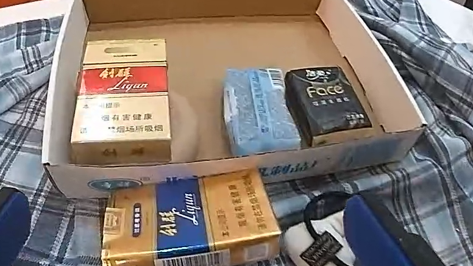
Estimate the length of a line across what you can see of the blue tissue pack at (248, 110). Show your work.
True size ≈ 4.2 cm
Edge pixels: (224, 114), (286, 106)
Apparent size = √((286 - 224)² + (114 - 106)²) = 63 px
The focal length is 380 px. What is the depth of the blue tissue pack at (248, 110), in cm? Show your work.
Depth = focal length · true size / apparent size = 380 · 4.2 / 63 = 25.3 cm
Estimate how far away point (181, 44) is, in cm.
32.2
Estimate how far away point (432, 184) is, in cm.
21.0
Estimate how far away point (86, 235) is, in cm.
19.8
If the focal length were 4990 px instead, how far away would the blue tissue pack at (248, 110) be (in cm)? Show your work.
Depth = focal length · true size / apparent size = 4990 · 4.2 / 63 = 332.7 cm
